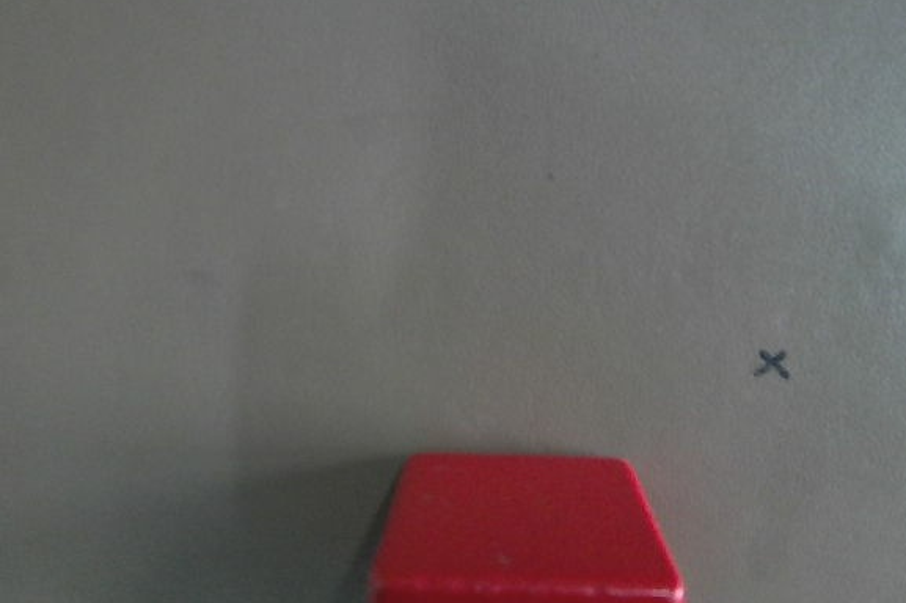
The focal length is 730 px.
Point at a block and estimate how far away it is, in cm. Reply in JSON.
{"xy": [500, 544], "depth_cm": 12.2}
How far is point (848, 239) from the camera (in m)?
0.16
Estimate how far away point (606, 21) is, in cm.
15.4
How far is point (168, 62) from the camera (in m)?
0.15
